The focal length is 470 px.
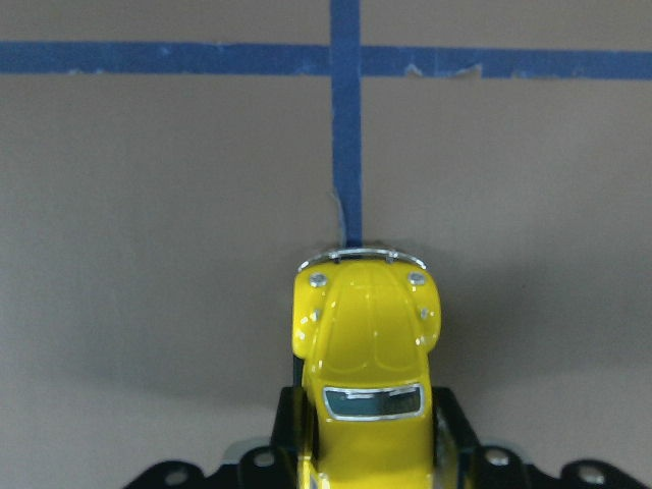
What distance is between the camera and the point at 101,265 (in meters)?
0.16

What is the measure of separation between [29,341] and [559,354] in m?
0.19

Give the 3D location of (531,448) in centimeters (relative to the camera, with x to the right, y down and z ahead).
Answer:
(7.8, 8.0, 18.3)

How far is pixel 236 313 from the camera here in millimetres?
164

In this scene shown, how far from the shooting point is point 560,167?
0.17 m

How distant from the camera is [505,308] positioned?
0.17 metres

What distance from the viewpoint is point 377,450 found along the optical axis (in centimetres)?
13.2

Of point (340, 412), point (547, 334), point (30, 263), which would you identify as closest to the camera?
point (340, 412)

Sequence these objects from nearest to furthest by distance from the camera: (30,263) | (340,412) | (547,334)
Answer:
(340,412) → (30,263) → (547,334)

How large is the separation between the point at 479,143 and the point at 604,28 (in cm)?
6.0

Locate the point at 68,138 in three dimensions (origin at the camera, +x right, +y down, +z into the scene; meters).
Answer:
(-0.084, -0.034, 0.151)

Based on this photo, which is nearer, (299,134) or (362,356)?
(362,356)

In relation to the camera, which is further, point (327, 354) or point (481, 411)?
point (481, 411)

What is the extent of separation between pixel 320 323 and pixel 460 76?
0.10 meters

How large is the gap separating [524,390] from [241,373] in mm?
106

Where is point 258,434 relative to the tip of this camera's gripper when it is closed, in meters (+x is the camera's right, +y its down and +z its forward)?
(-0.038, 0.010, 0.010)

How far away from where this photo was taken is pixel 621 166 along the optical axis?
0.17 m

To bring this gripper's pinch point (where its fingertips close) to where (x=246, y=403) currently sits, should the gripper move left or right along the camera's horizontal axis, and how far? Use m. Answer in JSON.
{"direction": "left", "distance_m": 0.042}

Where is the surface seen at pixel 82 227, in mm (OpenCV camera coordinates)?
(-82, -5, 155)

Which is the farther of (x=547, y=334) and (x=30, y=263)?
(x=547, y=334)

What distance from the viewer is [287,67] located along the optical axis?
155mm

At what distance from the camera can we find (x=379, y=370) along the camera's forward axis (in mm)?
136

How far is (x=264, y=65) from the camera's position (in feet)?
0.51

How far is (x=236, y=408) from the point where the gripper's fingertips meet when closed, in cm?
4.6

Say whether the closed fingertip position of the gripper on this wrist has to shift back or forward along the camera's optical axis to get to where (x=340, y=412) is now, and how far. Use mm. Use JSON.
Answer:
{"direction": "back", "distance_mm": 29}

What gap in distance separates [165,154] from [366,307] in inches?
3.23

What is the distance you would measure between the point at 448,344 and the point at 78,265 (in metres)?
0.13
